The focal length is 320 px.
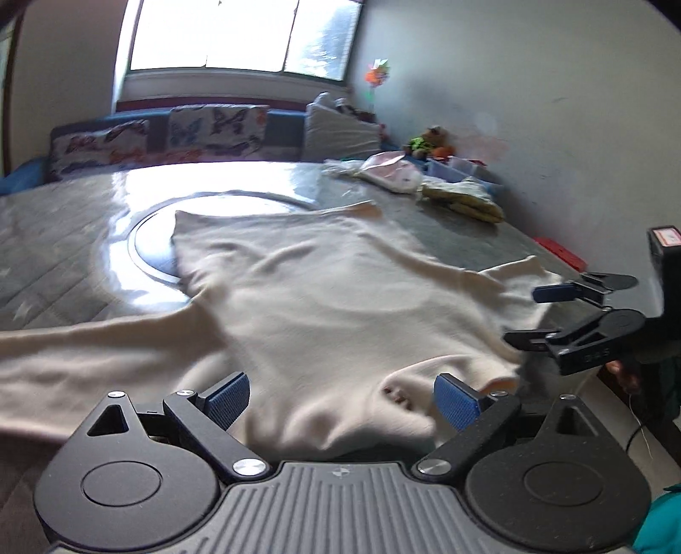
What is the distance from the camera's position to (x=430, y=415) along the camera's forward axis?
176mm

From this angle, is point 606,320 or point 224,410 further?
point 606,320

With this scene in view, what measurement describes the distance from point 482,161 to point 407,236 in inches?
63.96

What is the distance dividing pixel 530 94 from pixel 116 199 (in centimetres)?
203.6

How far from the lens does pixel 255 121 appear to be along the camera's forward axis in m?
1.674

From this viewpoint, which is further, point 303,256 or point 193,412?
point 303,256

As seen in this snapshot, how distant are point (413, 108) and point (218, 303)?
247.8 cm

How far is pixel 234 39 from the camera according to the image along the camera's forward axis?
75.83 inches

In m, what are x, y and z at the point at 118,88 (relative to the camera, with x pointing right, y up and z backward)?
(-1.509, 1.415, -1.355)

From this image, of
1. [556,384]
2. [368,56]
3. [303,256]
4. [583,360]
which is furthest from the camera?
[368,56]

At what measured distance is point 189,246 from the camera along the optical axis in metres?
0.301

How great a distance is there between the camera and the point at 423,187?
62.9 cm

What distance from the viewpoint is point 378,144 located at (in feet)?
6.960

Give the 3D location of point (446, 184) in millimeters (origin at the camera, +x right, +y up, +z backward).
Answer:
(257, 285, -721)

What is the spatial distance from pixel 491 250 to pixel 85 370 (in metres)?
0.539

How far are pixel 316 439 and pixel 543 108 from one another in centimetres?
201.4

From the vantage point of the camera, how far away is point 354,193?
22.23 inches

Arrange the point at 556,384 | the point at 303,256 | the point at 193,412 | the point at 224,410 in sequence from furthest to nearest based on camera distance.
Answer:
1. the point at 303,256
2. the point at 556,384
3. the point at 224,410
4. the point at 193,412

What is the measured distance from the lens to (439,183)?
0.738 meters

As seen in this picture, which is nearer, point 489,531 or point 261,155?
point 489,531

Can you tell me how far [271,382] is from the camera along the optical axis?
0.176 meters

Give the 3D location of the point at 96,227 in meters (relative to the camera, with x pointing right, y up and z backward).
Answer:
(-0.311, 0.091, -0.302)

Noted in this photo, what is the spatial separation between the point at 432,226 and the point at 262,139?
5.486 ft
